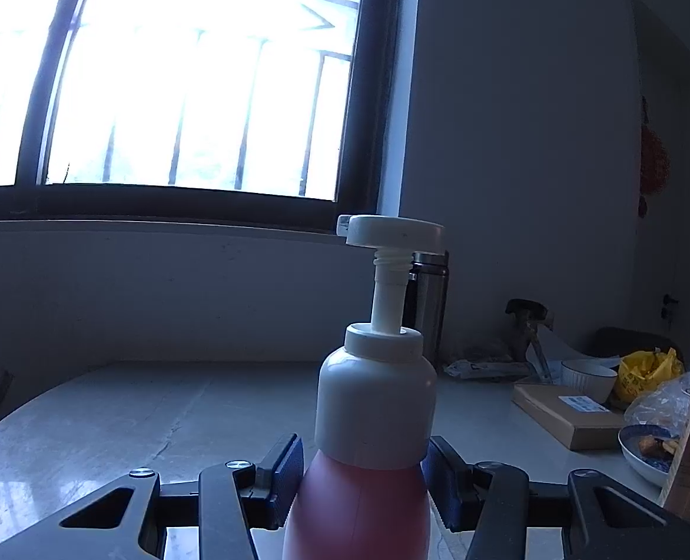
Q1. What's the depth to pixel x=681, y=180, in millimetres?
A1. 1829 mm

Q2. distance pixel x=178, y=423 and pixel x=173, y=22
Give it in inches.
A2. 37.6 in

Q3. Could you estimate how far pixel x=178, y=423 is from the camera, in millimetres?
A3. 532 mm

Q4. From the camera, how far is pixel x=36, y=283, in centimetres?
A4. 71.2 cm

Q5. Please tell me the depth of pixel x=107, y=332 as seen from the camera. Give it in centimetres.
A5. 77.1 cm

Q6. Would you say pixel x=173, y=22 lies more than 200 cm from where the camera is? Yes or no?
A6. no

